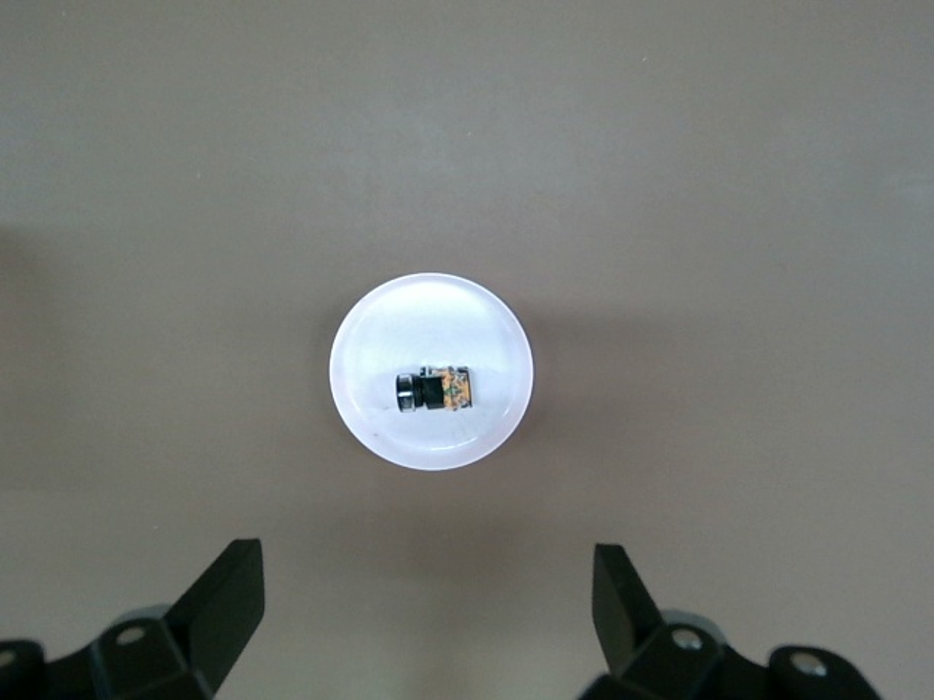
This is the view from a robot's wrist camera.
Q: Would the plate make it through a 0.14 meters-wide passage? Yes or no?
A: no
